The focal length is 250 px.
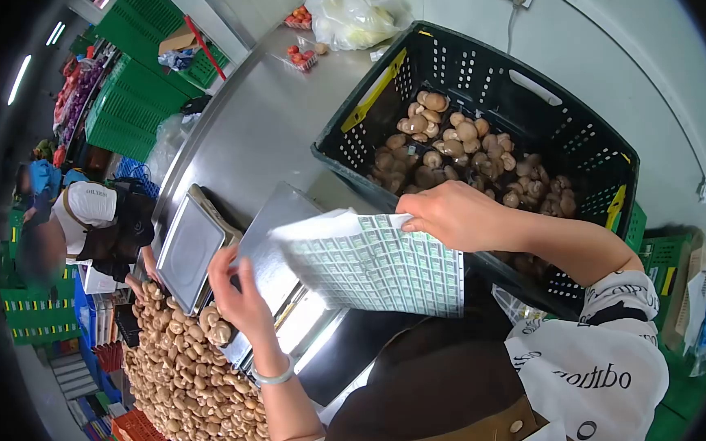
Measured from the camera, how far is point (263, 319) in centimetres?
28.1

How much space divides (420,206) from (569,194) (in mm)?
477

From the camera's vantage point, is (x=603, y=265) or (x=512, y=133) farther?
(x=512, y=133)

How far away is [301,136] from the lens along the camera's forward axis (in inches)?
27.88

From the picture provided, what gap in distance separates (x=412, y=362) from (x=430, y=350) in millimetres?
38

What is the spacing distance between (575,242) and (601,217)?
0.30 metres

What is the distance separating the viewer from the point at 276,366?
29.2cm

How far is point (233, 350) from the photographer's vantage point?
1.674 feet

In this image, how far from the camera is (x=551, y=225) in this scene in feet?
0.68

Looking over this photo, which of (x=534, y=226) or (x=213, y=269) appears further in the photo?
(x=213, y=269)

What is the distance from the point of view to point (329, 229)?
304mm

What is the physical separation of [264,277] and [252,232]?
0.10 metres

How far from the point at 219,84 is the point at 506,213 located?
4.613 feet

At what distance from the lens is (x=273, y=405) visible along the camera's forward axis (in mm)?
288

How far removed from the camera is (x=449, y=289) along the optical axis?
1.091ft

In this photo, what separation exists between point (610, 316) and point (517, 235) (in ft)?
0.54

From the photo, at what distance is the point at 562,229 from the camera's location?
0.20 m

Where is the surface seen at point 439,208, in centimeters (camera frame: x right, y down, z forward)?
(8.5, -1.2, 23.6)

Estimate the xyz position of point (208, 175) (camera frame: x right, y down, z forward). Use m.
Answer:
(-0.502, -0.154, 0.758)

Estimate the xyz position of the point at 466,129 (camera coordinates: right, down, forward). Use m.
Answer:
(0.280, -0.227, 0.548)

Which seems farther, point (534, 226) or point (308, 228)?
point (308, 228)
